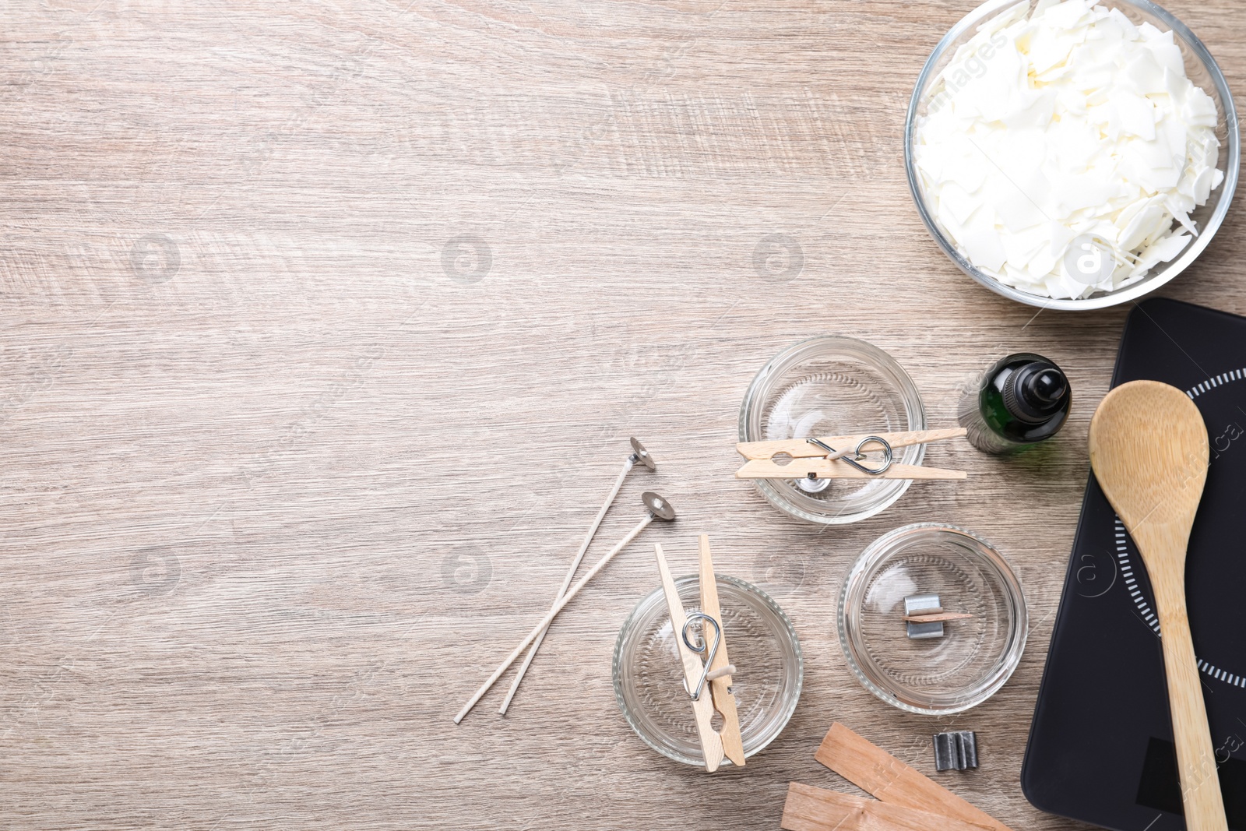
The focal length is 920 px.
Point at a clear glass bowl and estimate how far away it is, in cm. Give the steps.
Pixel: (745, 649)
Edge pixels: (616, 689), (797, 649)
Apparent span = √((797 - 616)² + (689 - 649)²) = 185 px
True span ≈ 6.1 cm
Distance from the camera = focal length · true span / apparent span = 920 · 6.1 / 185 = 30.3 cm
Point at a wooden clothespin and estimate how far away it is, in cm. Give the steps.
Pixel: (720, 660)
Edge pixels: (703, 533), (738, 765)
Apparent span = √((738 - 703)² + (765 - 533)²) = 235 px
True span ≈ 7.2 cm
Distance from the camera = focal length · true span / apparent span = 920 · 7.2 / 235 = 28.2 cm
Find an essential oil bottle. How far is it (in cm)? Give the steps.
Pixel: (1015, 404)
Edge pixels: (969, 430), (1065, 375)
Apparent span = √((1065 - 969)² + (430 - 375)²) = 111 px
True span ≈ 3.4 cm
Distance from the camera = focal length · true span / apparent span = 920 · 3.4 / 111 = 28.2 cm
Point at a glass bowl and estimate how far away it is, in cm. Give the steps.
Pixel: (961, 641)
Edge pixels: (884, 536), (981, 703)
Apparent span = √((981 - 884)² + (703 - 536)²) = 193 px
True span ≈ 6.3 cm
Distance from the camera = focal length · true span / apparent span = 920 · 6.3 / 193 = 30.0 cm
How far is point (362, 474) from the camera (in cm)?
30.6
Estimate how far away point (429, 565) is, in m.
0.30
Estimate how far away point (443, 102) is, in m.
0.31
